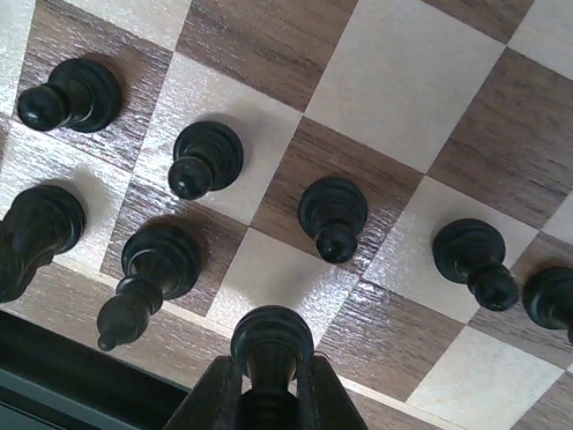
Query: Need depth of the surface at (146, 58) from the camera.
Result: 9.7 cm
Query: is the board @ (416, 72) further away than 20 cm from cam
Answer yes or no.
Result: no
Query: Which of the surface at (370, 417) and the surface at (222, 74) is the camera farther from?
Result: the surface at (370, 417)
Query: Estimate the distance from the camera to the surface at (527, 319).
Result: 11.6 cm
